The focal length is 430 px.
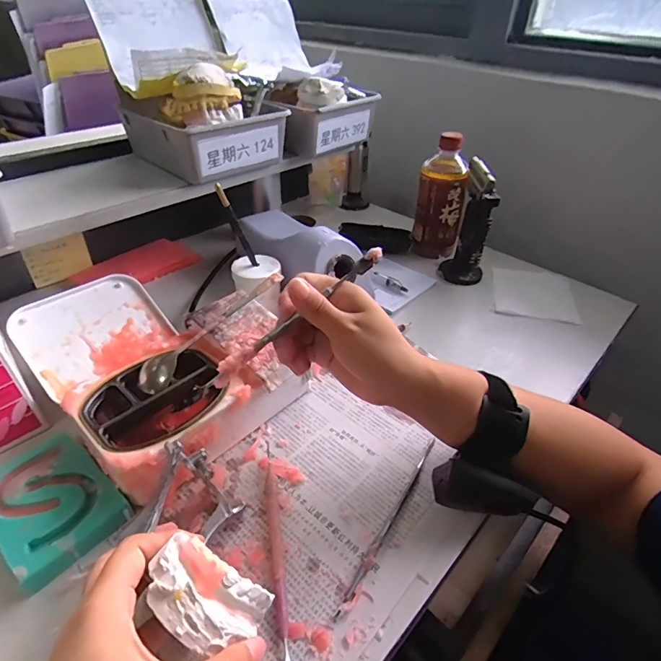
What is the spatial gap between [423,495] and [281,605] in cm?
13.7

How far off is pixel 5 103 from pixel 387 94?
32.35 inches

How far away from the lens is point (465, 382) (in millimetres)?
321

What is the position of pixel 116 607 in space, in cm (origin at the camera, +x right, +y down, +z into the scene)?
(-10.1, 13.1, 20.1)

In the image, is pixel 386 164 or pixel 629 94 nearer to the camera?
pixel 629 94

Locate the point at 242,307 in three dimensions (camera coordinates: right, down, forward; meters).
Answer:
(-0.088, -0.023, 0.424)

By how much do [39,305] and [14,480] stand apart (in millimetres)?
165

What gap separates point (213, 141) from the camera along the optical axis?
1.587 feet

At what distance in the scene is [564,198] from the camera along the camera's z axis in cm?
72.4

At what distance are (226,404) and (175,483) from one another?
7.5cm

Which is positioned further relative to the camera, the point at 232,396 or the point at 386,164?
the point at 386,164

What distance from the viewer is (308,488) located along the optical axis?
0.35m

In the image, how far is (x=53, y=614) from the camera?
0.28 meters

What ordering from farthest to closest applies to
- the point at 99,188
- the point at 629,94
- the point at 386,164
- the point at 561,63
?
the point at 386,164, the point at 561,63, the point at 629,94, the point at 99,188

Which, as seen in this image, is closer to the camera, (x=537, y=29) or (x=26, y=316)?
(x=26, y=316)

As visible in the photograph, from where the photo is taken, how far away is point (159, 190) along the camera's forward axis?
0.49 meters

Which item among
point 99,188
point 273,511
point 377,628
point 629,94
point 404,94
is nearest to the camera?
point 377,628

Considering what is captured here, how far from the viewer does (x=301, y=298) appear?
0.29 meters

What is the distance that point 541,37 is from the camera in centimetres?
85.4

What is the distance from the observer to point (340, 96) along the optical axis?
1.922 feet

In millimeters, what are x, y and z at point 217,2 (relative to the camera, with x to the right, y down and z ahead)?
(-157, -455, 591)

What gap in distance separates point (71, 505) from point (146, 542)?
0.12m

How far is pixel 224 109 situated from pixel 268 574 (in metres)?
0.47
